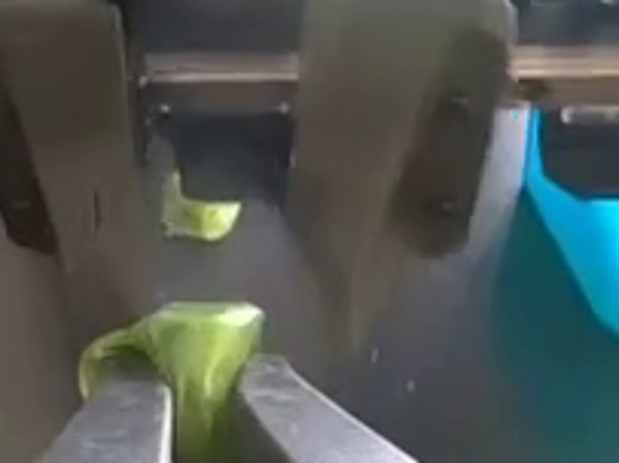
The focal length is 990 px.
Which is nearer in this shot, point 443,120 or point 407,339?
point 443,120

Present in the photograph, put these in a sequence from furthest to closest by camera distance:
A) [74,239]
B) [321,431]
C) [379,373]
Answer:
[379,373]
[74,239]
[321,431]

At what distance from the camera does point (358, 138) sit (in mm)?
159

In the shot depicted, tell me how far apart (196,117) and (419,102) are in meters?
0.039

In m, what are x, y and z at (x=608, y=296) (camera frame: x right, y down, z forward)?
(0.101, 0.023, 0.368)

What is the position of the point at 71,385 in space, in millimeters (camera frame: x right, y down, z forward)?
(-80, 52, 327)

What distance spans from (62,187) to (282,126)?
4.2 centimetres

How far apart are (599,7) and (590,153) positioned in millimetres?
35

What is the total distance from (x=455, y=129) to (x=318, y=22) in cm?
2.8

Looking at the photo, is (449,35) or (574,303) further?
(574,303)

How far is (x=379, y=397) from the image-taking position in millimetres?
339

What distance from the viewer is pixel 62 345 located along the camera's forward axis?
34.0 cm

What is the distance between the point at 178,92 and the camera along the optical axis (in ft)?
0.550

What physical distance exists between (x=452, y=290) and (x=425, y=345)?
0.033 meters

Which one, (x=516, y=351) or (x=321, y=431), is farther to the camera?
(x=516, y=351)

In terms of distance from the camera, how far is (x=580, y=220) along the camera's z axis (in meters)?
0.380

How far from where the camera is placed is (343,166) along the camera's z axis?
162 millimetres

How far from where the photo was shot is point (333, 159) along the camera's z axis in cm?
16.1

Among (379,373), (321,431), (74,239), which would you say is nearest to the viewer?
(321,431)

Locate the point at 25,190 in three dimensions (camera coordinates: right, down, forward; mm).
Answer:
(-46, -7, 156)

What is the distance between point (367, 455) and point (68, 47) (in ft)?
0.300

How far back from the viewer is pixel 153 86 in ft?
0.544

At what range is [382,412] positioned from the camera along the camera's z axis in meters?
0.333
